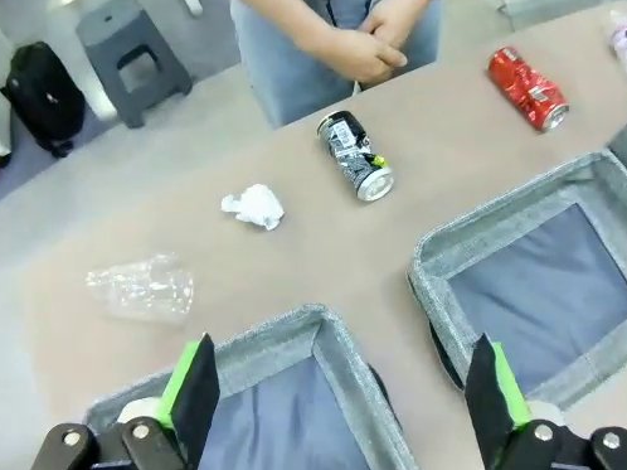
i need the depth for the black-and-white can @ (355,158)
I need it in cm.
around 53.3 cm
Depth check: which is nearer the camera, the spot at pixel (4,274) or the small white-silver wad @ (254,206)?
the small white-silver wad @ (254,206)
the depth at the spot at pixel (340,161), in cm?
around 53.3 cm
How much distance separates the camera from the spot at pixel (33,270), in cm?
around 56.7 cm
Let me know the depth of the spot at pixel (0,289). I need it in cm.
around 157.9 cm
